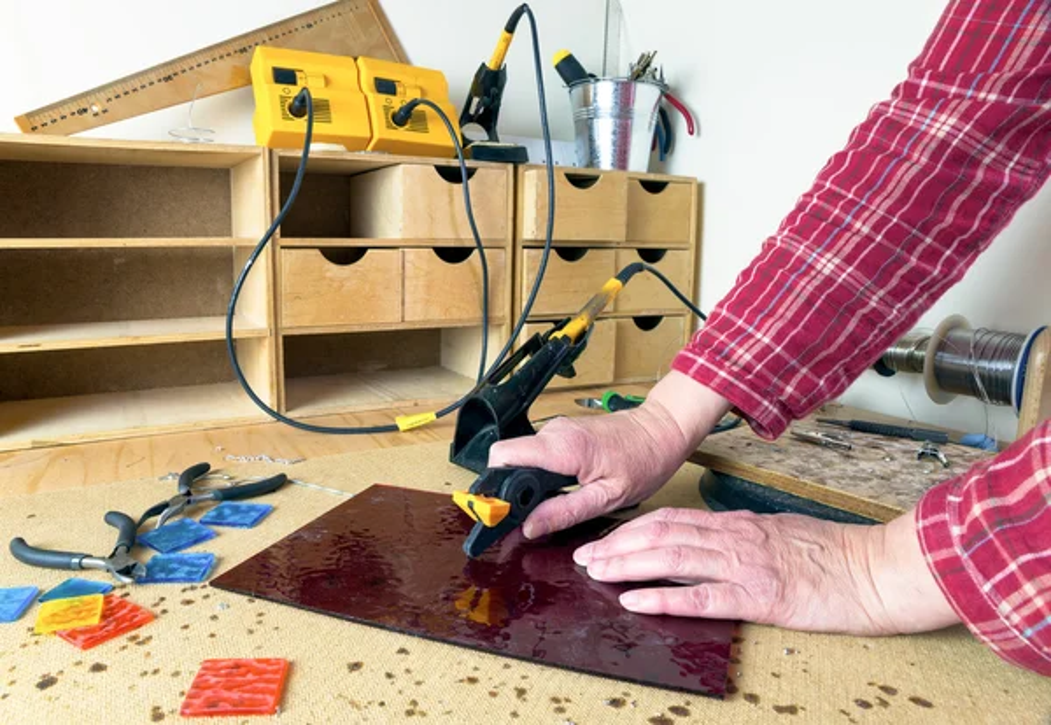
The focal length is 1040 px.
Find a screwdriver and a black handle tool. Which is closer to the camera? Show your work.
Screwdriver: pixel (890, 429), depth: about 83.7 cm
Black handle tool: pixel (88, 561), depth: about 62.5 cm
Depths: 62.5 < 83.7
Answer: black handle tool
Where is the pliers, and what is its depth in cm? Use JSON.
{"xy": [207, 494], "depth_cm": 74.3}
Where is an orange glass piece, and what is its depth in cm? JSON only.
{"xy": [235, 687], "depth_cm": 51.1}
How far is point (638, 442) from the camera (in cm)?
65.5
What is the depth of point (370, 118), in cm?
110.5
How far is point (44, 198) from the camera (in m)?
1.128
